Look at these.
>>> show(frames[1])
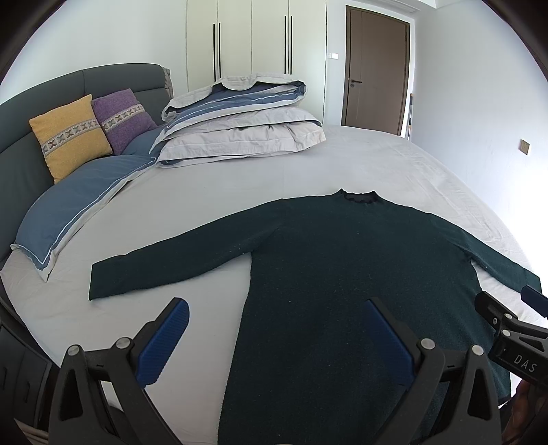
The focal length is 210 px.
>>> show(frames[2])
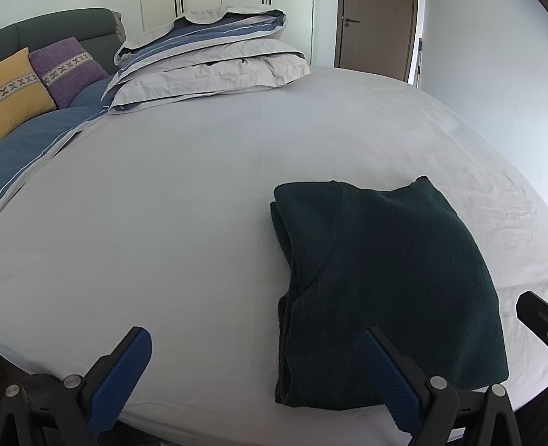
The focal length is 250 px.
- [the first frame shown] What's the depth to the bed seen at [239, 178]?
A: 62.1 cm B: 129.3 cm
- A: 62.1 cm
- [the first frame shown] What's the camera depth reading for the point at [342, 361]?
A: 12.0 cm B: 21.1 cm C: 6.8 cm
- B: 21.1 cm
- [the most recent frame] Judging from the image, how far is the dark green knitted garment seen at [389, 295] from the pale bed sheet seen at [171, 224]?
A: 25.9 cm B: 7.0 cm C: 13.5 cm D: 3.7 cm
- A: 25.9 cm
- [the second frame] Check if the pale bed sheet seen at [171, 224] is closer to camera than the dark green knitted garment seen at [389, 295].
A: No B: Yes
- A: No
